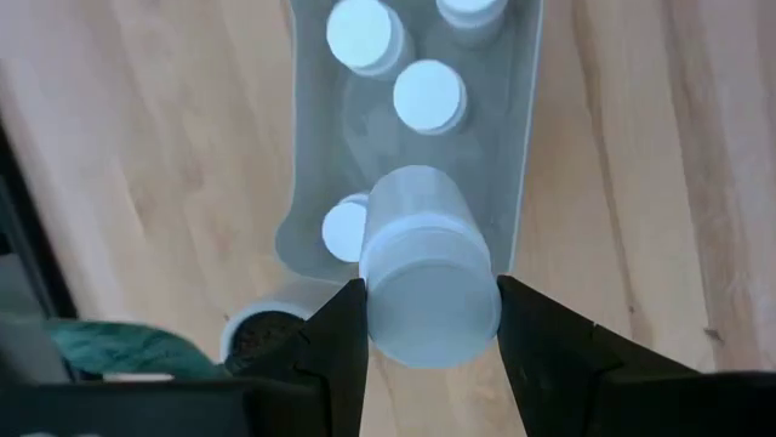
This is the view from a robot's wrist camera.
Is `depth(the tiny white cylindrical pill bottle at pixel (x=427, y=282)) - depth(the capped bottles at pixel (x=429, y=94))` positive or negative?
=> negative
Moving the capped bottles at pixel (x=429, y=94) and the tiny white cylindrical pill bottle at pixel (x=427, y=282) only sideways so that one eclipses the other as seen from the camera, which does the eclipsing, the tiny white cylindrical pill bottle at pixel (x=427, y=282) or the capped bottles at pixel (x=429, y=94)?
=> the tiny white cylindrical pill bottle
After turning the picture upside down, would the capped bottles at pixel (x=429, y=94) end up nearer the bottom edge than the tiny white cylindrical pill bottle at pixel (x=427, y=282)?
=> yes
